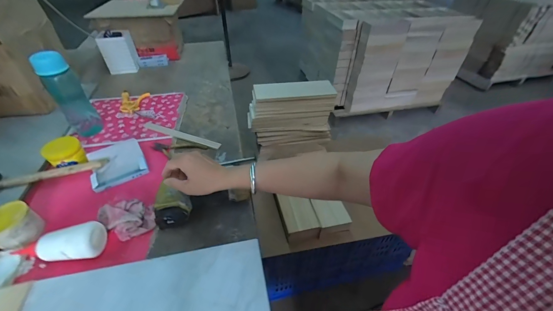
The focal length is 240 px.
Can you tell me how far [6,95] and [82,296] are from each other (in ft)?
2.467

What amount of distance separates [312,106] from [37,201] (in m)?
0.772

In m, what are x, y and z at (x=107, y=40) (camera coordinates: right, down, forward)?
(-0.693, -0.471, 0.992)

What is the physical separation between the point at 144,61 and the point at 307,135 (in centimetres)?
83.1

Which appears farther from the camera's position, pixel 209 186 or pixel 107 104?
pixel 107 104

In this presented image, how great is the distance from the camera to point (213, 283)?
416 millimetres

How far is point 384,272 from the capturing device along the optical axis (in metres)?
0.996

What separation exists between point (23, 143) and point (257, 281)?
0.786 metres

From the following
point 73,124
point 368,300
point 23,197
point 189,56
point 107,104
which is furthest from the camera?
point 189,56

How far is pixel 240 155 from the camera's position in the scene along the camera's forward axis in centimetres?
67.9

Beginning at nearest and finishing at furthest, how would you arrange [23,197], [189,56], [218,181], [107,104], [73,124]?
[218,181]
[23,197]
[73,124]
[107,104]
[189,56]

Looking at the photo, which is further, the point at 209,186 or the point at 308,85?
the point at 308,85

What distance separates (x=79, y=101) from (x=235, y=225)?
0.598 m

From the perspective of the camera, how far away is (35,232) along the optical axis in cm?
49.0

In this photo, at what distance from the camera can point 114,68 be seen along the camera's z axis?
1.059 m

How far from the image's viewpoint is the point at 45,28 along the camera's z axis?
0.845 metres

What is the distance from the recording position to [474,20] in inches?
66.61

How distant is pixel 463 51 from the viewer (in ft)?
5.528

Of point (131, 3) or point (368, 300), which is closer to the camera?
point (368, 300)

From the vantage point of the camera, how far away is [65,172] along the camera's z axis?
0.600 m

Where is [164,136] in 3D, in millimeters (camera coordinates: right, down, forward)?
(-341, -57, 740)

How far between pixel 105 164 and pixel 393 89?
1.813 metres

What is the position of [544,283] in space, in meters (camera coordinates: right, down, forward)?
(0.148, 0.071, 0.134)
